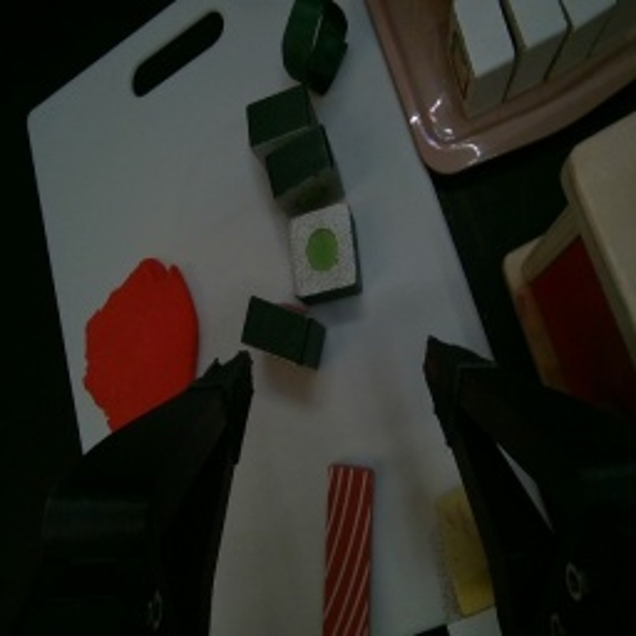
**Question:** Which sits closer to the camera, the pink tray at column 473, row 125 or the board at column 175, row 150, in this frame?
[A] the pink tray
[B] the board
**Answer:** [A] the pink tray

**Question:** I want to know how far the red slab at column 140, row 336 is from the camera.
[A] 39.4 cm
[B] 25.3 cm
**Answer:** [B] 25.3 cm

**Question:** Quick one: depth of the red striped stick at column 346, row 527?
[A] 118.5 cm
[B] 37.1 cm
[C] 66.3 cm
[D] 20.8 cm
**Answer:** [D] 20.8 cm

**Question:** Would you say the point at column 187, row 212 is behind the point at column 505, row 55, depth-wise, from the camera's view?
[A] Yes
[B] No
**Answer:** [A] Yes

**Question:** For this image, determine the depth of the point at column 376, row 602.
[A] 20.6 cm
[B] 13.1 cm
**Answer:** [A] 20.6 cm

